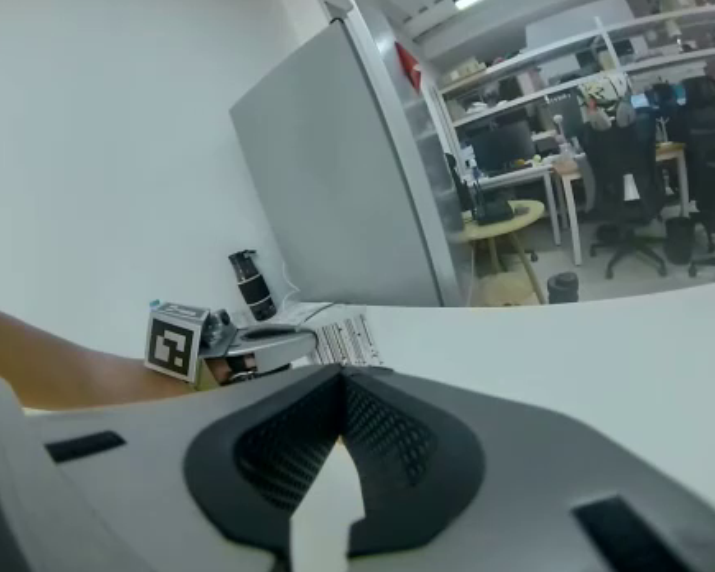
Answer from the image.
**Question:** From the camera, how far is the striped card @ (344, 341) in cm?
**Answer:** 30.9

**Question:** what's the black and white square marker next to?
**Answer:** it's next to a cluster of small grey and dark gear on the left side.

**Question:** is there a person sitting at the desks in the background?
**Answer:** no, nobody's sitting there

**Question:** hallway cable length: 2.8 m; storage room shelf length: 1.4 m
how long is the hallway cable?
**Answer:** the hallway cable is 2.8 m long.

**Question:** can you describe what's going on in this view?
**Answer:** it's a tilted wide-angle view over a white surface, with dark and grey gripper parts filling the bottom. on the left there's a black-and-white square marker next to some small gear, with a dark cylinder by the wall. behind a big grey panel there's a cluttered office area with desks, chairs and shelves.

